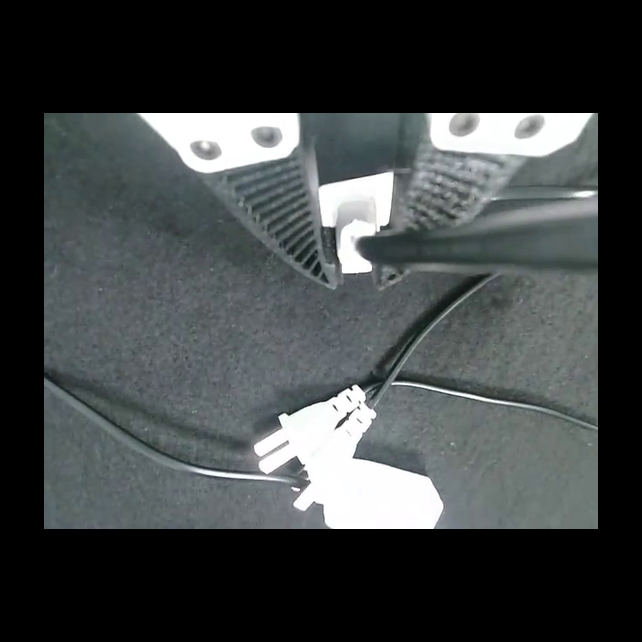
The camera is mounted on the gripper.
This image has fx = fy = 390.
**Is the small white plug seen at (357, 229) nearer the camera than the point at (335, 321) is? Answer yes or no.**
yes

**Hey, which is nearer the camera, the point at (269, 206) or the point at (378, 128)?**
point at (269, 206)

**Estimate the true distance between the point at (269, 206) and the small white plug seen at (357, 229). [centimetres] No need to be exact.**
3

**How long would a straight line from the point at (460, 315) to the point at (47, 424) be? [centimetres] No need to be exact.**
18

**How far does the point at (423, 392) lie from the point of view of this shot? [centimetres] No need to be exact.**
18

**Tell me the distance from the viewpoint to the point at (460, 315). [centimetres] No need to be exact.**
17

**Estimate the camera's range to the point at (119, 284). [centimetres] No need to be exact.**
15

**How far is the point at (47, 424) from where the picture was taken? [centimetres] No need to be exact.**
17

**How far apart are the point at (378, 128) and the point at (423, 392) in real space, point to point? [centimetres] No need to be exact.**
11

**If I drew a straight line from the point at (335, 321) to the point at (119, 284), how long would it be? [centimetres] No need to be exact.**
9

